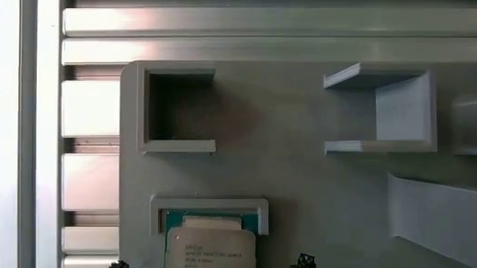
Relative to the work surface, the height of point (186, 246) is 0.9 inches.
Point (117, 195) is 0.0 inches above the work surface.
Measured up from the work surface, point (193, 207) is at 0.8 inches.
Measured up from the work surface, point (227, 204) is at 0.8 inches.
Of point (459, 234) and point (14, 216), point (14, 216) is lower.
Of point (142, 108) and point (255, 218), point (255, 218) is lower.
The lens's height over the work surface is 7.8 inches.
